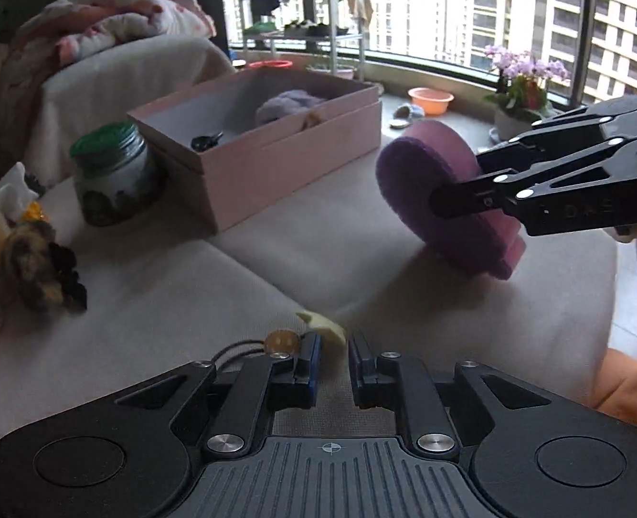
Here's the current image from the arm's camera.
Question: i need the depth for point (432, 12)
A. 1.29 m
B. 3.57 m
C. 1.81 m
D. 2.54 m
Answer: C.

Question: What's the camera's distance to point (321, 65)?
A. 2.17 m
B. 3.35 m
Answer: A.

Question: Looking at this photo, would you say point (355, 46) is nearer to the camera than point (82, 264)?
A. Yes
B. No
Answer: B.

